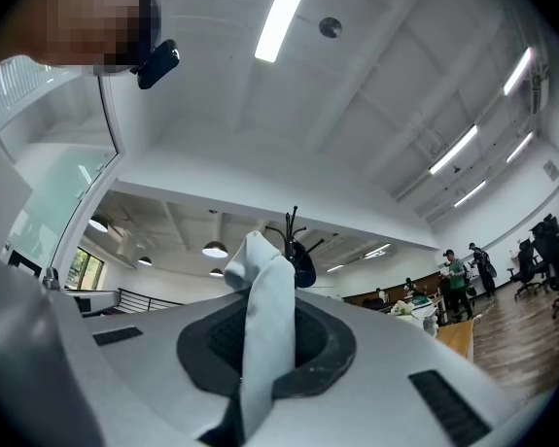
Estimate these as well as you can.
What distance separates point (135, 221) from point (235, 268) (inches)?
227.3 in
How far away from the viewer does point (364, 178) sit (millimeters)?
3094 mm
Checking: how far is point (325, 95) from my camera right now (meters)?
1.775 m
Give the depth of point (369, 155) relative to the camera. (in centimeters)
267.7 cm
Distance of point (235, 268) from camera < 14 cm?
yes
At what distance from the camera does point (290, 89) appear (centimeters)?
170.6 cm
